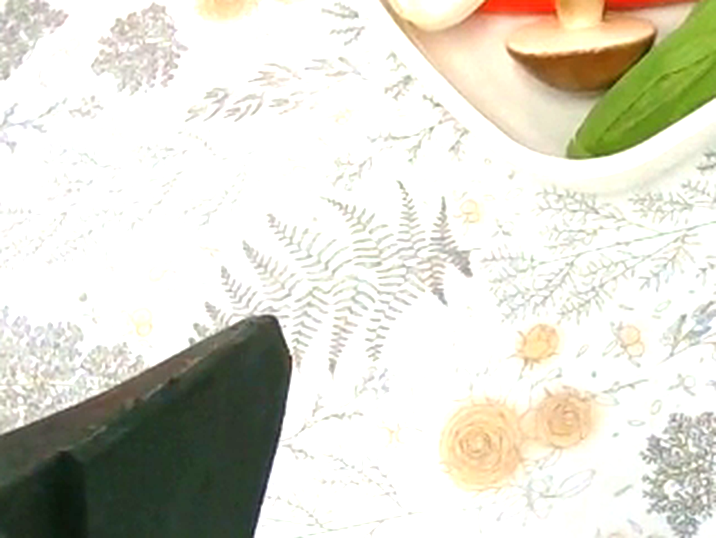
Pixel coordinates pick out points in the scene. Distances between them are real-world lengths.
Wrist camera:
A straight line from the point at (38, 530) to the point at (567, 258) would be 42 cm long.
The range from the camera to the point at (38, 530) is 9 cm.
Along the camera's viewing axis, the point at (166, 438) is 11 cm out.
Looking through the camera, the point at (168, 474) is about 11 cm away.
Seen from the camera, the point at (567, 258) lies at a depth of 48 cm.
